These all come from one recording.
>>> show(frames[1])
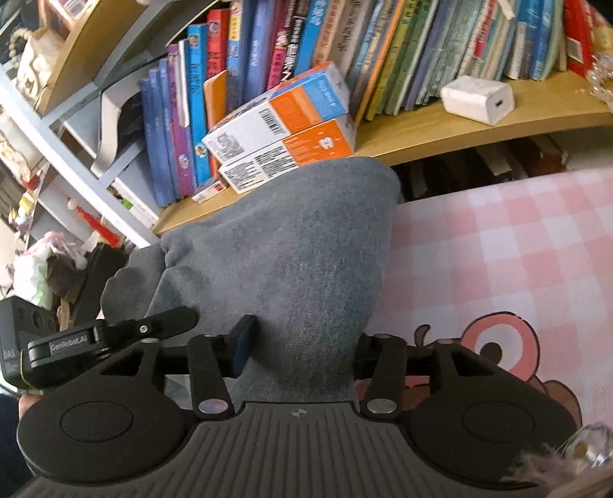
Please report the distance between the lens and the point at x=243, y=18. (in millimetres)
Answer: 198 millimetres
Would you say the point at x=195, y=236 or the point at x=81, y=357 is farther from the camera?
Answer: The point at x=195, y=236
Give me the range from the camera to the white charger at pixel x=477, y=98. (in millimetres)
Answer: 168 millimetres
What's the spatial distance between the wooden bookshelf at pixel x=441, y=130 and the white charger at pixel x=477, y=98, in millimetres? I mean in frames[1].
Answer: 46 millimetres
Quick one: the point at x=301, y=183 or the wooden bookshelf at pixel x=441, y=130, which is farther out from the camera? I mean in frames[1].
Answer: The wooden bookshelf at pixel x=441, y=130
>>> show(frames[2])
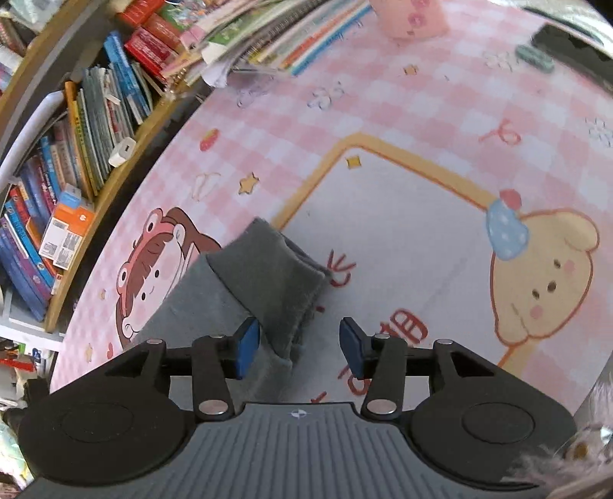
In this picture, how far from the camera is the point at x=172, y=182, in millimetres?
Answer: 366 millimetres
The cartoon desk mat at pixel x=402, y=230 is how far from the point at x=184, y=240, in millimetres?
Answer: 229 millimetres
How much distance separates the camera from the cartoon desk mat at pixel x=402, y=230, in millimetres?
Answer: 180 millimetres
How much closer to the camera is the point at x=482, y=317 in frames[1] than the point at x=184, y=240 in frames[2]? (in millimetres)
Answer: 159 millimetres
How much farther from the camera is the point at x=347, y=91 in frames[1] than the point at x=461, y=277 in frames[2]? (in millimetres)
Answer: 83 millimetres
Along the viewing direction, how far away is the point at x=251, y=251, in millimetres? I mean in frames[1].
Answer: 154 millimetres
